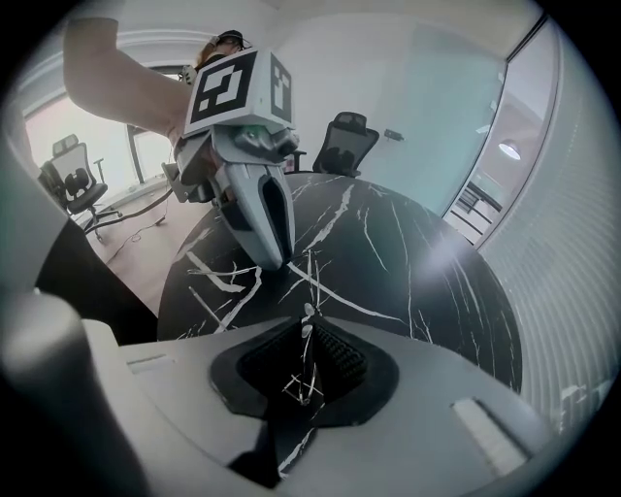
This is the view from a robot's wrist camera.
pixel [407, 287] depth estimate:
19.0 centimeters
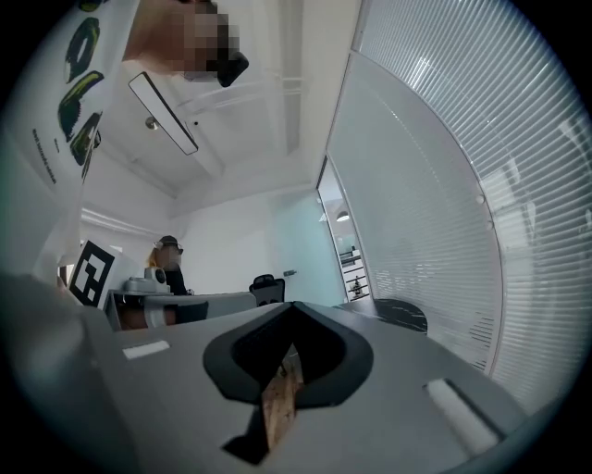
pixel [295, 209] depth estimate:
246.7 centimeters
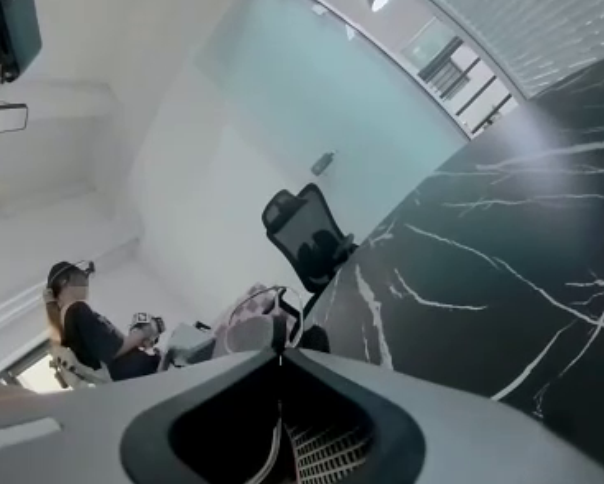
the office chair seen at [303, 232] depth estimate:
164.2 centimeters
